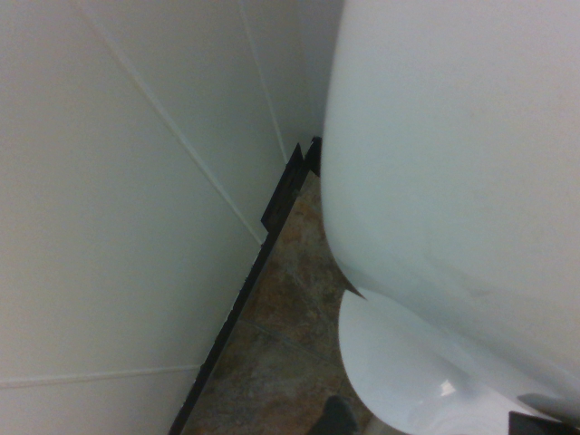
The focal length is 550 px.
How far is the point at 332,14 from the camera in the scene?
49.7 cm

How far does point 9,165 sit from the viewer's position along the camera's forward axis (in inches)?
9.95

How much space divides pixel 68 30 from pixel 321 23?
30.5cm

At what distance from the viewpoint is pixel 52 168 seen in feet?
0.924

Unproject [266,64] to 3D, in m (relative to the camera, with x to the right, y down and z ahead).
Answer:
(-0.022, -0.133, 0.497)

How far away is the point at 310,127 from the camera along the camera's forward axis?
2.417 feet

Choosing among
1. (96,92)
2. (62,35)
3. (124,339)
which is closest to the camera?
(62,35)

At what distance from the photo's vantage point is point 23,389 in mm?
345

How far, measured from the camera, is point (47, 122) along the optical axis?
0.265 m

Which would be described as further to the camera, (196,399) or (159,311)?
(196,399)

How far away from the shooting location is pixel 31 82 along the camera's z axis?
24.4 centimetres

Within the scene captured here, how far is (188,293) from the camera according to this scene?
0.564m

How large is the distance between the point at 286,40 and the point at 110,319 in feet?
0.960

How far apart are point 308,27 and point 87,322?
33.1 cm

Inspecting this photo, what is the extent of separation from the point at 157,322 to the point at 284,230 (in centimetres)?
37.3

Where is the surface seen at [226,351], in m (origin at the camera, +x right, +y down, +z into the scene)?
(-0.100, 0.213, 0.845)

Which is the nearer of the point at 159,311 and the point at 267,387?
the point at 159,311

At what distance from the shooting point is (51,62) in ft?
0.823

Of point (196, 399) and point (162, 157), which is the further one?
point (196, 399)

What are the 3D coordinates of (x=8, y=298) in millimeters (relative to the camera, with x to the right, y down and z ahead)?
(-149, 46, 292)

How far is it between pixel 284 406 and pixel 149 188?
1.825ft

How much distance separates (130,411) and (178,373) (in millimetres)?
112

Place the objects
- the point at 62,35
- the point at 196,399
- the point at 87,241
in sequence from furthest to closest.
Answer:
the point at 196,399 → the point at 87,241 → the point at 62,35
